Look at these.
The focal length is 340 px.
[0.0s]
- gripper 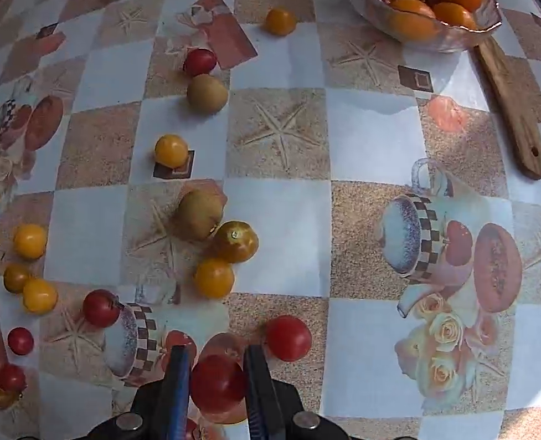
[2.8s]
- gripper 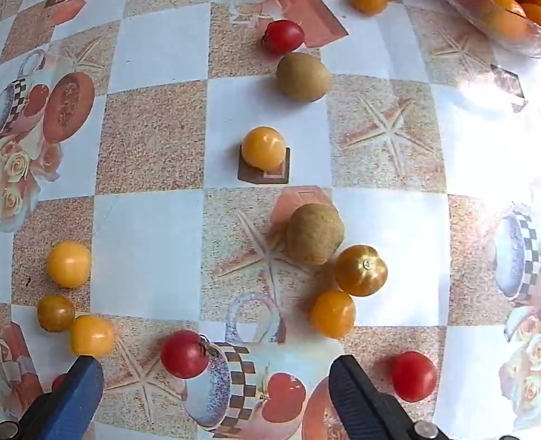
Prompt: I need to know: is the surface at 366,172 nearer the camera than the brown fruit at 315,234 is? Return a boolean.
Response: false

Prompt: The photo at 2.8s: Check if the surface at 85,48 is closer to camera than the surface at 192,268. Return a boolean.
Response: false

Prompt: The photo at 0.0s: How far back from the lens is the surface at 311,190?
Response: It's roughly 0.198 meters from the lens.

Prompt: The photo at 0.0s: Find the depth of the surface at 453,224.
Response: I'd say 0.187 meters.

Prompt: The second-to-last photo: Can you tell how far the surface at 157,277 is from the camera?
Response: Looks like 0.192 meters.

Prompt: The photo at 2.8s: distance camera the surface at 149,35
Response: I'd estimate 0.191 meters.

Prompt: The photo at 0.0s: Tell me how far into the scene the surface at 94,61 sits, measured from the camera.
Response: Maybe 0.242 meters.

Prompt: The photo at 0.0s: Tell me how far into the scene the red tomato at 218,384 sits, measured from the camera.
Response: Looks like 0.099 meters.

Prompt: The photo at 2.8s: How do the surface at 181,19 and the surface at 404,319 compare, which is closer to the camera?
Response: I'd say the surface at 404,319.

